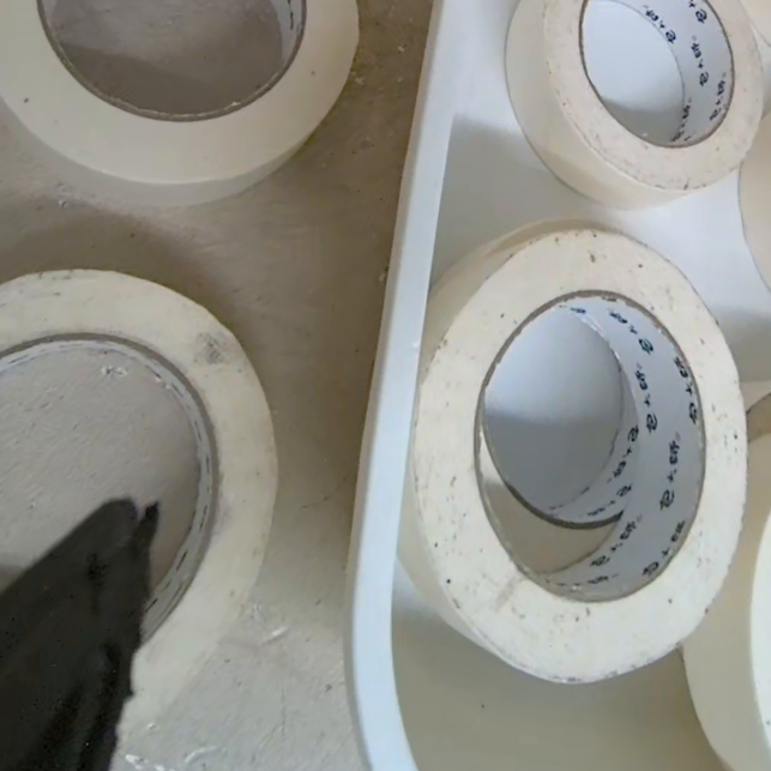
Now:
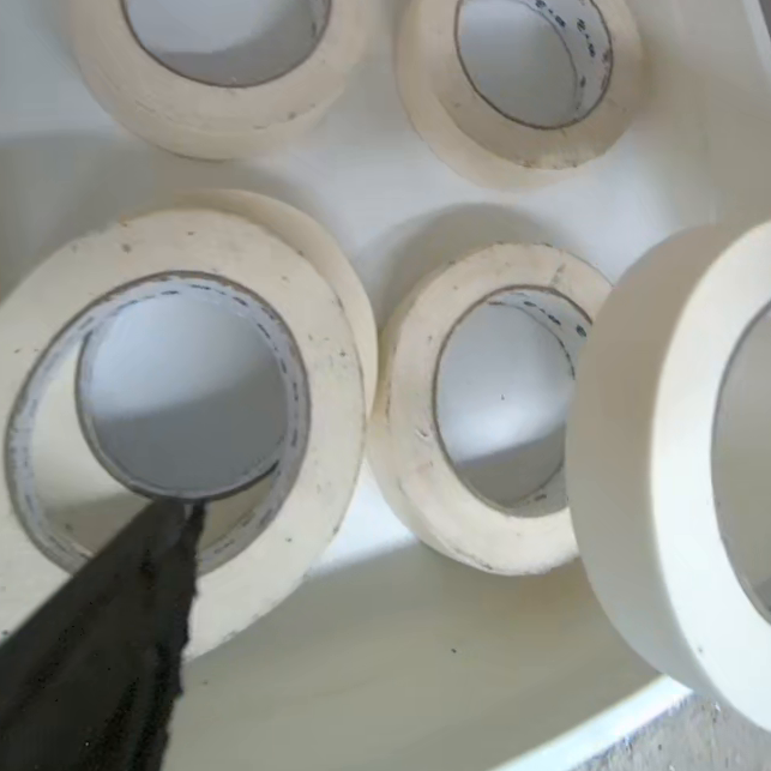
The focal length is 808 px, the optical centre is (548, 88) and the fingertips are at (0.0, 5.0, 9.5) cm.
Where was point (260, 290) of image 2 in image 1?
[683, 345]
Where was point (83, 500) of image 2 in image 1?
[486, 479]
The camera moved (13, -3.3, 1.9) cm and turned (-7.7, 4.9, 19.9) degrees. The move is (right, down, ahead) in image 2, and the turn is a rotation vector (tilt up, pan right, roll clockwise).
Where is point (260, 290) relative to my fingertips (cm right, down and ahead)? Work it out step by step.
Match in image 1: (683, 345)
Lens distortion: small
With the camera's turn undone = (683, 345) rotated by (7.7, -4.9, -19.9) degrees = (669, 183)
Parallax in x = 669 - 260 = 409 px
Pixels from centre = 669 - 548 = 121 px
Depth = (focal length · move right - pixels from centre · move ahead) / parallax = (808 · 13 - 121 · 1.9) / 409 = (10504 - 229.9) / 409 = 10274.1 / 409 = 25.1 cm
Right of the camera ≈ -9.0 cm
Down from the camera ≈ 5.9 cm
From the fingertips = (right, down, depth) - fingertips = (-9.0, 5.9, 25.1) - (0.0, 5.0, 9.5) = (-9.0, 0.9, 15.6) cm
If I closed now, would that point be between the fingertips? no
